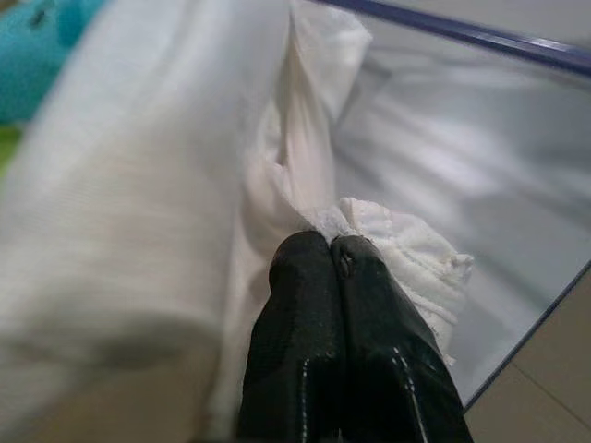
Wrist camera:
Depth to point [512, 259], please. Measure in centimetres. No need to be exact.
Around 13 cm.
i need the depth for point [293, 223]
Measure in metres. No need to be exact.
About 0.10 m from the camera.
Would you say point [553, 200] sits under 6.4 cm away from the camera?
No.
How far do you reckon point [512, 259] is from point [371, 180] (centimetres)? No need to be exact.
approx 7 cm
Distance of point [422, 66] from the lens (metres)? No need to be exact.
About 0.22 m.
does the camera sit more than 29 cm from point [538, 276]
No.
